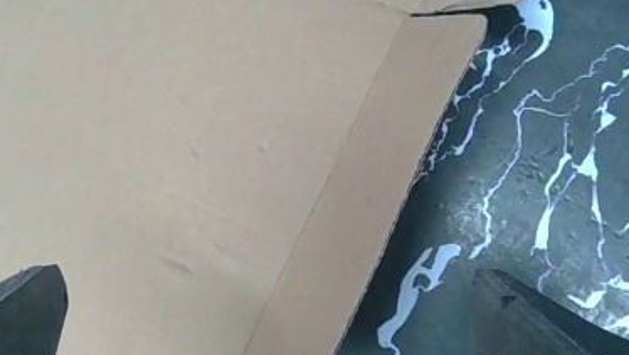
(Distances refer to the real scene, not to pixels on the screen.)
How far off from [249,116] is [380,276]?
0.088 metres

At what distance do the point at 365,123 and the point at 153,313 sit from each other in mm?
108

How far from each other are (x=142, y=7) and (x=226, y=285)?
127 millimetres

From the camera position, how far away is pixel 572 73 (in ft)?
0.988

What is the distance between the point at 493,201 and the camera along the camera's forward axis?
0.991 feet

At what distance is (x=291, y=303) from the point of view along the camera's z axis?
263mm

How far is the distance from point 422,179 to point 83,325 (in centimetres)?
15.0

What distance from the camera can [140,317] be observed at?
0.272m

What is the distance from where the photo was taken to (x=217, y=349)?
0.264 m

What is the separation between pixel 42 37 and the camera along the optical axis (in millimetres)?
313

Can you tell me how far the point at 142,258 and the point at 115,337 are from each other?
0.103ft

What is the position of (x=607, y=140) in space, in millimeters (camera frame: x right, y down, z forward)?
(117, -15, 294)

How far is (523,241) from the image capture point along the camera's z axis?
0.297m

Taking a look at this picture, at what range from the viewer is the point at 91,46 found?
1.014 ft

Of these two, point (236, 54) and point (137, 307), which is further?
point (236, 54)

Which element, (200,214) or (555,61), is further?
(555,61)

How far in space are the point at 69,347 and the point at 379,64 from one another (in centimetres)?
16.2

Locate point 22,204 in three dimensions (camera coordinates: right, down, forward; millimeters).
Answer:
(-119, 11, 294)

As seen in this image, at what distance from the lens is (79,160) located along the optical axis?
29.4 cm

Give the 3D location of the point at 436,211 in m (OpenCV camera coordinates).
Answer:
(0.051, 0.014, 0.307)

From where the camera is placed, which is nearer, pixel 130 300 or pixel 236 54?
pixel 130 300
